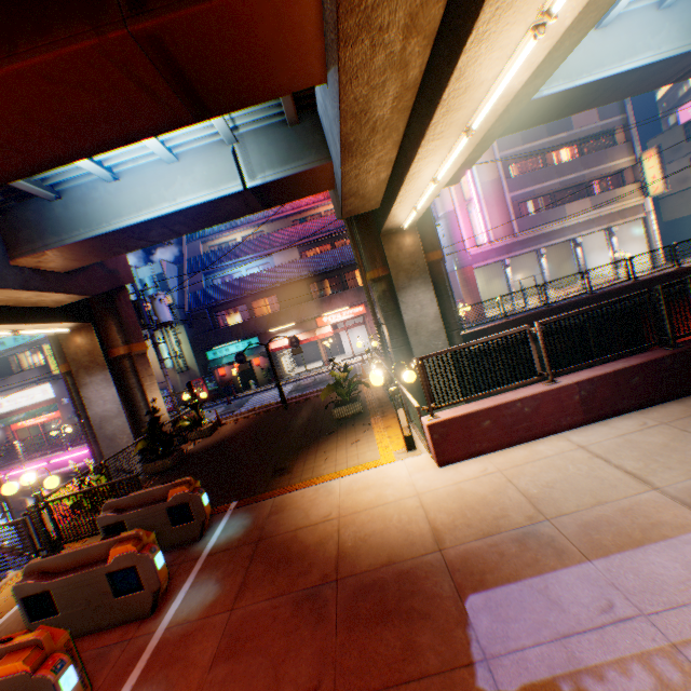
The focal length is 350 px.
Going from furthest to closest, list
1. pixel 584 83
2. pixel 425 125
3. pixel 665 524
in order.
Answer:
pixel 584 83, pixel 425 125, pixel 665 524

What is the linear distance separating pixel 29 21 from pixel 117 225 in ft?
19.9

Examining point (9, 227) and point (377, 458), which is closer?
point (377, 458)

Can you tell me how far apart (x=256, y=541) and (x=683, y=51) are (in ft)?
53.5

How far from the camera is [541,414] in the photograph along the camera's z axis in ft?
22.4

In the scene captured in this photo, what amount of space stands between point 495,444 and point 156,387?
15.0 m

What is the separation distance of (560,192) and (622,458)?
3027cm

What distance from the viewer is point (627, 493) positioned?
474 centimetres

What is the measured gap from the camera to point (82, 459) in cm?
1808

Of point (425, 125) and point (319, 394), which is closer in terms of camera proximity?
point (425, 125)

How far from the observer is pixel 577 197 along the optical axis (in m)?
28.5

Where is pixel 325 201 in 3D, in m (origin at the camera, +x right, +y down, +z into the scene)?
(-1.75, -12.62, 30.25)

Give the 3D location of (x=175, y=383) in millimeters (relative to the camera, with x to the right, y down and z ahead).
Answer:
(-14904, 3359, 30281)

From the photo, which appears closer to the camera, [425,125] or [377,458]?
[425,125]

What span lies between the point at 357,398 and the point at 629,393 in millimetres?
7655

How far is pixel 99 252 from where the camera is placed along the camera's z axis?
11.1 m

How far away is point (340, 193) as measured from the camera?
10109 millimetres

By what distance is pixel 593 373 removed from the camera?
688 cm

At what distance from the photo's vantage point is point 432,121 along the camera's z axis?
592cm

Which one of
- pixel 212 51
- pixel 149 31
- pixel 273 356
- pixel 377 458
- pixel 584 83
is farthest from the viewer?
pixel 273 356

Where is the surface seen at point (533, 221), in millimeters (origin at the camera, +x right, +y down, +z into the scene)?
(14749, -9678, 27047)

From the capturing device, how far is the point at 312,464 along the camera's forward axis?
895 centimetres

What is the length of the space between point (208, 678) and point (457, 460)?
504 centimetres
